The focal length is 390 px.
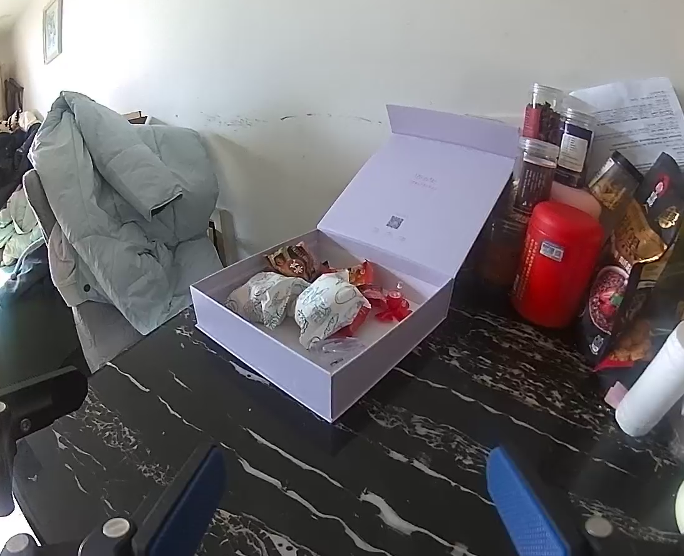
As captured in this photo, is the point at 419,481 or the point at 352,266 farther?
the point at 352,266

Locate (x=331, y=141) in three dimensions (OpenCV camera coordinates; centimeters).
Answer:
(-2.4, -30.3, 81.7)

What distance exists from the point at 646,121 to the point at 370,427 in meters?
0.612

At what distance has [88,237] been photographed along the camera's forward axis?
2.348 feet

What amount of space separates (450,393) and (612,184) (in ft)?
1.323

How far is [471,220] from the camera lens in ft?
1.596

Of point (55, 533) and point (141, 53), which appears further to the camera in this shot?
point (141, 53)

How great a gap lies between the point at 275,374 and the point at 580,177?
1.676 ft

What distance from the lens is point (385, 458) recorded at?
30.1 cm

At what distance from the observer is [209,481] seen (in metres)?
0.089

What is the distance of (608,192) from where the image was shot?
465 millimetres

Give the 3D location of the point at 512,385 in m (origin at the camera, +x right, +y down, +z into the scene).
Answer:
(0.188, 0.113, 0.380)

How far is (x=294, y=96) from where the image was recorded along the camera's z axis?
2.683 feet

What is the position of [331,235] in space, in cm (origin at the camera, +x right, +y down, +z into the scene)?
(-1.5, -6.3, 56.5)

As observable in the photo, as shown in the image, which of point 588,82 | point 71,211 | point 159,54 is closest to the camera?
point 588,82

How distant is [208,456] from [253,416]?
26.5 centimetres

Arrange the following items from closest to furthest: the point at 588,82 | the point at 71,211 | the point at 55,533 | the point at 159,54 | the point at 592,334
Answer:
the point at 55,533 → the point at 592,334 → the point at 588,82 → the point at 71,211 → the point at 159,54

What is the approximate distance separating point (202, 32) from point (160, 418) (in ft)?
3.311

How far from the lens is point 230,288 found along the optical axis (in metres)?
0.479

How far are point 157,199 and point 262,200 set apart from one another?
28.1cm

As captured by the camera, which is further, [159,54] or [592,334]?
[159,54]

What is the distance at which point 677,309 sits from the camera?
385 mm

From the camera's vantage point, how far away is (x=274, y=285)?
437 mm
